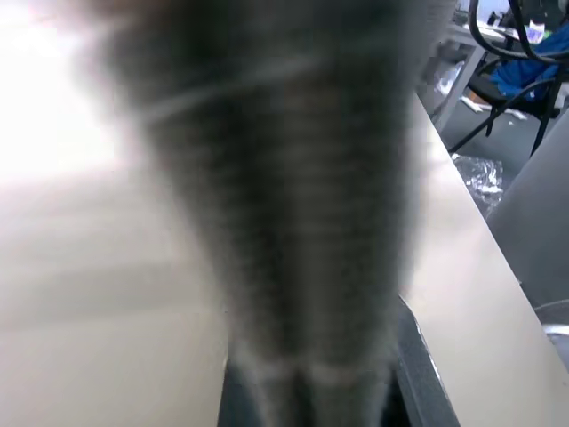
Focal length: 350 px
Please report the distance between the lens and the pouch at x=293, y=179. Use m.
0.073
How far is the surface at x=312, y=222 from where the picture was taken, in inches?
2.9
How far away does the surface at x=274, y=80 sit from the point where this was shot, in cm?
6.6
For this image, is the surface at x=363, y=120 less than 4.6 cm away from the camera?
no
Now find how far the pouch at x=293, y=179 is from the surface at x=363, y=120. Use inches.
0.9
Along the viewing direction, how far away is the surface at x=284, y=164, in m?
0.072
